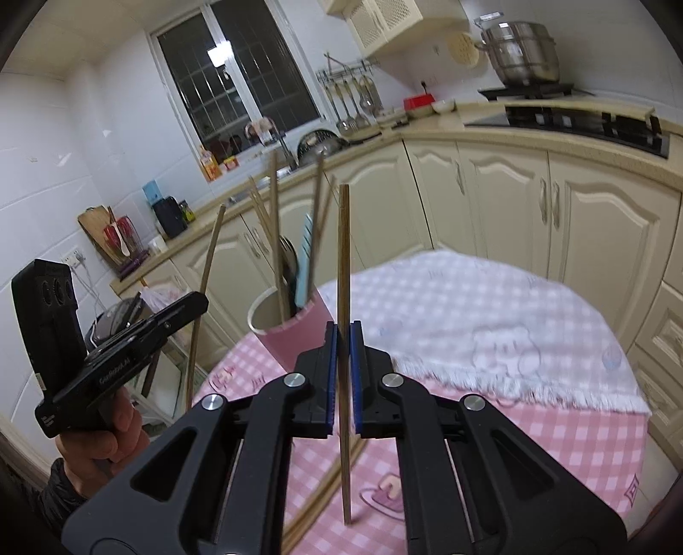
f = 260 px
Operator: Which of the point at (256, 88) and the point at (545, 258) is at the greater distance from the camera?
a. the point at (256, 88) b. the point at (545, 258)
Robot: a.
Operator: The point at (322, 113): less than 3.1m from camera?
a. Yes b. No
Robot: a.
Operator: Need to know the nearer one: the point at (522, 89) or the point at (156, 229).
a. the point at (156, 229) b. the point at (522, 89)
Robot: b.
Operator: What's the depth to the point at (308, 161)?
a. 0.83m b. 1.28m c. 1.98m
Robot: b.
